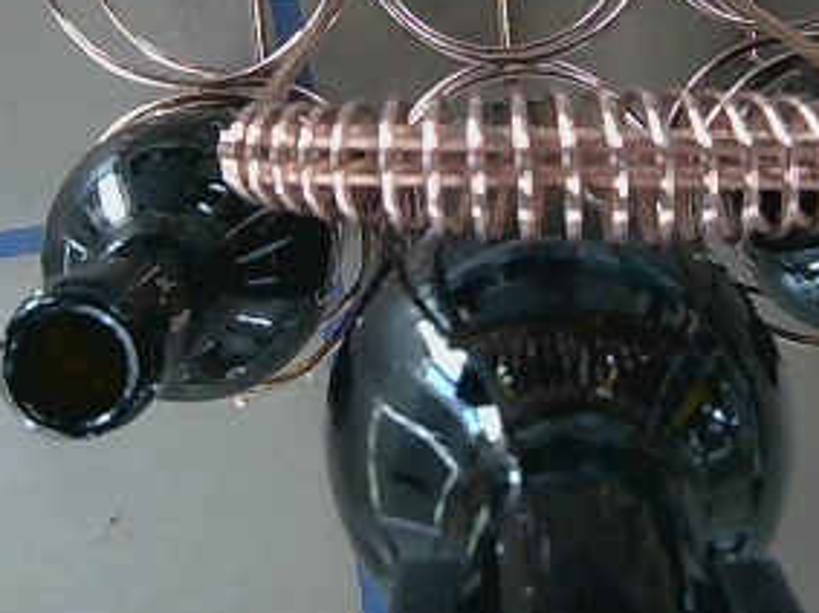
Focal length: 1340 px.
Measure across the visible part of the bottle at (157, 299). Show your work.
Actual size: about 6.6 cm
Opposite edges: (62, 185), (236, 394)
Apparent size = sqrt((236 - 62)^2 + (394 - 185)^2) = 272 px
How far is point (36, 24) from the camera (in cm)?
47.7
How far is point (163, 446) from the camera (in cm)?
49.7
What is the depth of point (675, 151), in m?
0.157
